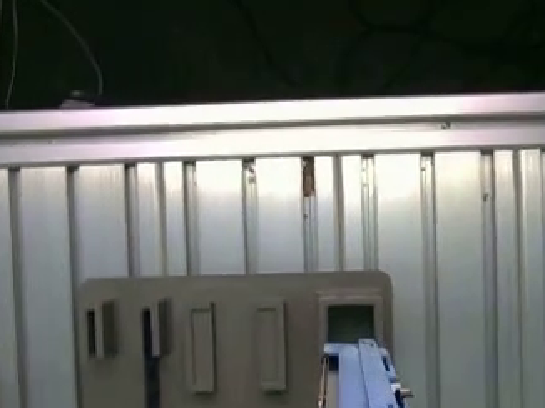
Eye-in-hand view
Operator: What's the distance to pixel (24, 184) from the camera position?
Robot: 18.3 in
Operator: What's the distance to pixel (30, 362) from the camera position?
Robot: 18.1 in
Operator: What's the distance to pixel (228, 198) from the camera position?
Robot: 17.8 in
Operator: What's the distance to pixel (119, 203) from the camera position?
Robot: 18.1 in
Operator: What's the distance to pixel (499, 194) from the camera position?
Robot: 17.1 in
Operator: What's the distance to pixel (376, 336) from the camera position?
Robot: 15.9 in
